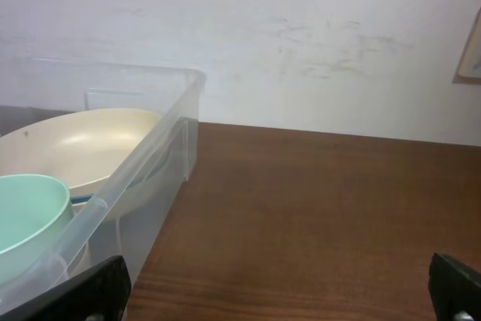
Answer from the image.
Relative to the jaws, the side-to-side position of the bowl at column 27, row 211 is 15.9 cm to the left.
Projected onto the approach axis, the distance from the fingertips to the container at column 114, row 227 comes to 10.8 cm.
With respect to the gripper tips, the lateral displacement of the container at column 114, row 227 is 11.8 cm to the left.
Only counting the approach direction, the bowl at column 27, row 211 is forward of the fingertip plane by 8.8 cm.
